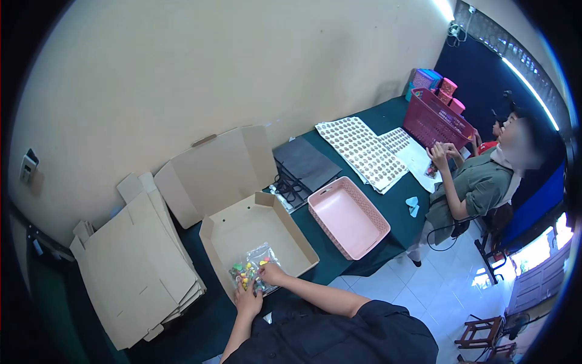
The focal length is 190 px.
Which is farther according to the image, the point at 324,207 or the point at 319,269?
the point at 324,207

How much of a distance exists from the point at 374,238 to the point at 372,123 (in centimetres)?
83.9

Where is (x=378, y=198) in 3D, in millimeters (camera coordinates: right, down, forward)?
(404, 64, 823)

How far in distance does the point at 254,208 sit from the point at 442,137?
51.18 inches

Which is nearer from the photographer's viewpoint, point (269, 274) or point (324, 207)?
point (269, 274)

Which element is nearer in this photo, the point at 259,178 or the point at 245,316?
the point at 245,316

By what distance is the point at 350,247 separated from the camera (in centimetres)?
71.4

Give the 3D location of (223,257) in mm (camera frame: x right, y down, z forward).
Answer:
(-291, 300, 683)

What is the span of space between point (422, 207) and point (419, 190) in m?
0.12

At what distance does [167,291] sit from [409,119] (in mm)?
1641

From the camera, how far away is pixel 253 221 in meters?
0.75

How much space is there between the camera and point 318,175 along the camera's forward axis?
0.84 m

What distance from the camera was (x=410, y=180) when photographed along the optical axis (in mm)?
924

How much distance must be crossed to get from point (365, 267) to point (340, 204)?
1.043 ft

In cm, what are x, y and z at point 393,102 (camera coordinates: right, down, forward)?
(94.0, -78.1, 146.3)

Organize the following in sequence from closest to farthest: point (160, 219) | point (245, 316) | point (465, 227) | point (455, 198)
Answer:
point (245, 316) < point (160, 219) < point (455, 198) < point (465, 227)

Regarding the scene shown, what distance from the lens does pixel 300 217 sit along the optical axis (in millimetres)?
780

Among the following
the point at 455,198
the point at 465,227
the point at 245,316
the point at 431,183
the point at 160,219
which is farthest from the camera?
the point at 431,183

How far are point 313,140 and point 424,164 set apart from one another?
77.9 cm

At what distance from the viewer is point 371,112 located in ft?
4.27

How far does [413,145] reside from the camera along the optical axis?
1.13m

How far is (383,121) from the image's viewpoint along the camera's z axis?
4.115 feet

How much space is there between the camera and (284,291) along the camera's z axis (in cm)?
55.6
